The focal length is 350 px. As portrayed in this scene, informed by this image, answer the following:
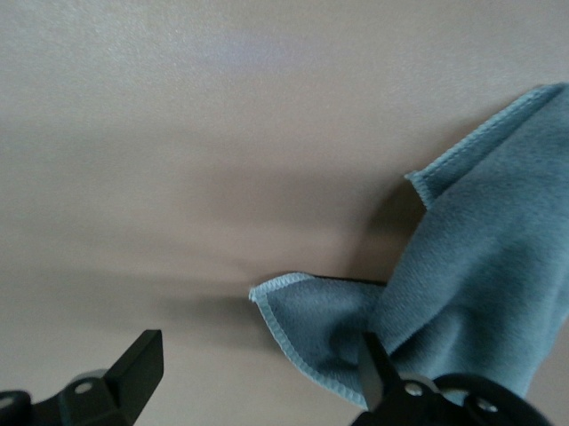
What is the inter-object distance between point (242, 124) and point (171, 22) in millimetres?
57

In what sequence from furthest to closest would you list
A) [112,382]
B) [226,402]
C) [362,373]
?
[226,402], [362,373], [112,382]

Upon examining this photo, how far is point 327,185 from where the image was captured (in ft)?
0.61

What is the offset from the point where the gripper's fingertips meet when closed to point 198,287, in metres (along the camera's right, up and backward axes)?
(-0.040, 0.017, -0.035)

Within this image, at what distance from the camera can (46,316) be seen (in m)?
0.20

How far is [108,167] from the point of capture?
0.581 feet

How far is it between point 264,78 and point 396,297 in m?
0.13

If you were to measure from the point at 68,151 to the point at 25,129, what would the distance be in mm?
22

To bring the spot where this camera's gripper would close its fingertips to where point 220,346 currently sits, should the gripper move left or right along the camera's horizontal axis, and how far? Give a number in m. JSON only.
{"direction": "left", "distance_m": 0.029}

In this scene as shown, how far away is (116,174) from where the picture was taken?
17.8cm

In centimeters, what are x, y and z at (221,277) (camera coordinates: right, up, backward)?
(-3.7, -3.6, -19.8)

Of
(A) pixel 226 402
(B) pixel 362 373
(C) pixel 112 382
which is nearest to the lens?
(C) pixel 112 382

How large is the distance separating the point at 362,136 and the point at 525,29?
96 millimetres

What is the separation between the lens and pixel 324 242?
196 millimetres

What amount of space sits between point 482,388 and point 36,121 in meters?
0.22

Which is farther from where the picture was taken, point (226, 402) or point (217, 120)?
point (226, 402)

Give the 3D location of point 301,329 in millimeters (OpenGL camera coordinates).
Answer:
(9, -69, -204)

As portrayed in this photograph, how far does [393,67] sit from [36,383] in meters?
0.28

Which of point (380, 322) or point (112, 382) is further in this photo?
point (380, 322)

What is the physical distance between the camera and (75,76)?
0.17m

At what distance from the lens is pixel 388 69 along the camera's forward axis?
17.3cm

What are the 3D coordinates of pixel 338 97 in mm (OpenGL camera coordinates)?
(26, 60, -175)

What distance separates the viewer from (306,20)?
16.5cm

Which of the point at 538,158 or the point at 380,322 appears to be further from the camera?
the point at 380,322

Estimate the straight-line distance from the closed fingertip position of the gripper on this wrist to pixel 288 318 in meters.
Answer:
0.04

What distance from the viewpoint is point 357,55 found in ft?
0.56

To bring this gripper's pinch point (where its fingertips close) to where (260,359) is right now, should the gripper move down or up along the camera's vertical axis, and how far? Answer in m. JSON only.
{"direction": "down", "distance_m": 0.031}
